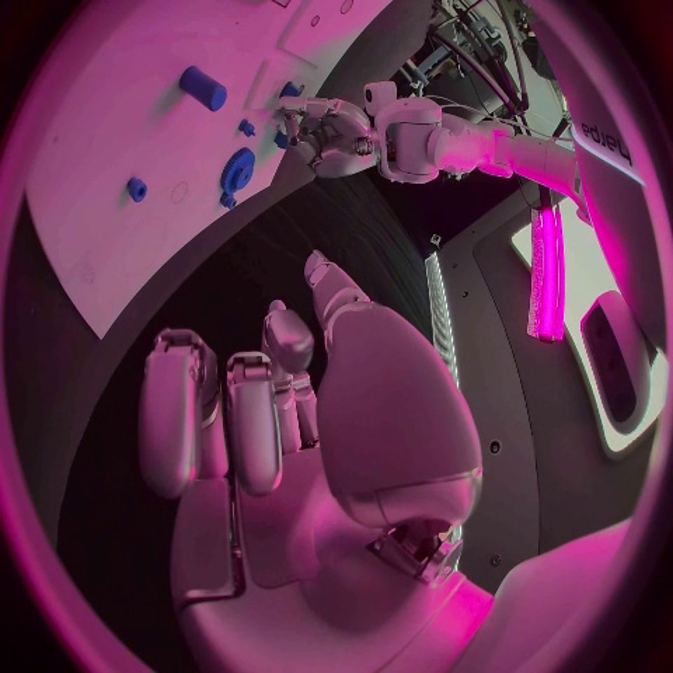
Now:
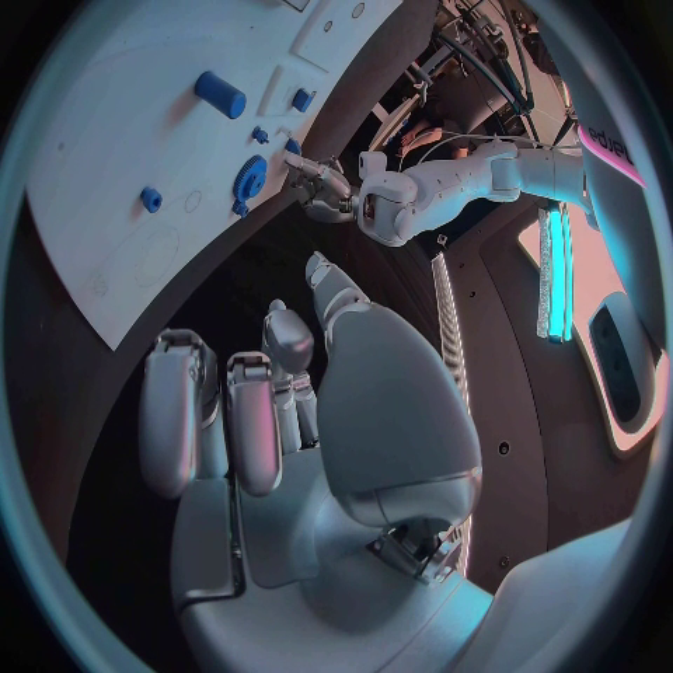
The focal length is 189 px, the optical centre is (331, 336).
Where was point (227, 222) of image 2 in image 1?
[215, 214]
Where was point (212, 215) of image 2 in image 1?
[199, 206]
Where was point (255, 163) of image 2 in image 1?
[243, 155]
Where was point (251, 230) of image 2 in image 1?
[241, 223]
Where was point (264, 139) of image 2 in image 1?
[251, 132]
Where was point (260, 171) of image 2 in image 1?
[247, 164]
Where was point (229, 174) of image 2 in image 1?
[216, 166]
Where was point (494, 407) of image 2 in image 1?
[485, 406]
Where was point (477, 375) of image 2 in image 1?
[469, 375]
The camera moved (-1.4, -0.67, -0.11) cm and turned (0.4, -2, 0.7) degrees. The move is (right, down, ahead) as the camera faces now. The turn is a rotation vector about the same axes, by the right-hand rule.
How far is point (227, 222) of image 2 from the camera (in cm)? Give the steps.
Same point in image 1: (215, 214)
Lens distortion: too large to triangulate
Depth ≈ 25.6 cm
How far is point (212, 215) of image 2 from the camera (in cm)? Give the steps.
Same point in image 1: (199, 206)
Lens distortion: too large to triangulate
Depth ≈ 20.6 cm
